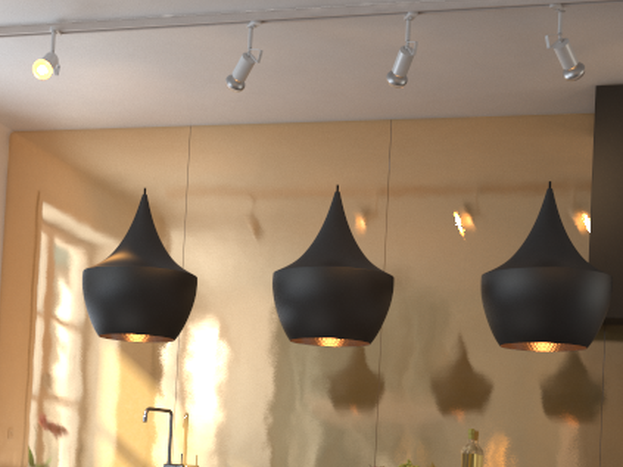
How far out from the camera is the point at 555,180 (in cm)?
661

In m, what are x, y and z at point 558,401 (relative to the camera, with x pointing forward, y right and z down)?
(6.40, 1.19, 0.82)

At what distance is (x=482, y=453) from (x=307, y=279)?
2469 mm

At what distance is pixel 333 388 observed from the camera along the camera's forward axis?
664 centimetres

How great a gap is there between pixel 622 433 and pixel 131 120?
2.96 metres

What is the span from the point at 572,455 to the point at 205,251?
7.02 ft

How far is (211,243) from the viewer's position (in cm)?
692

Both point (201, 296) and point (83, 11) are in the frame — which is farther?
point (201, 296)

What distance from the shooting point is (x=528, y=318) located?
4.16 meters

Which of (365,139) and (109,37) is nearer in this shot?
(109,37)

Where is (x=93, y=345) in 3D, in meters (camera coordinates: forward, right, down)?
(6.95, -1.17, 0.60)

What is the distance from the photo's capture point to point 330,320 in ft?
14.1

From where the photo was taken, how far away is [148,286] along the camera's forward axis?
14.5 ft

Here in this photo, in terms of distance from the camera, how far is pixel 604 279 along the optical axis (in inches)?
165

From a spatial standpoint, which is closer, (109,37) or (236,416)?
(109,37)

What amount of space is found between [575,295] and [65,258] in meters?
3.65

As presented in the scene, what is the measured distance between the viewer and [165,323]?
449cm

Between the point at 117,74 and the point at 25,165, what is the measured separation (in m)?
1.28

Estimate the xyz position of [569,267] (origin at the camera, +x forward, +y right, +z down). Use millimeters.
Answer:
(4147, 790, 112)

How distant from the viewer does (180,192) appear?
701 centimetres

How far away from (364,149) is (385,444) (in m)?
1.51
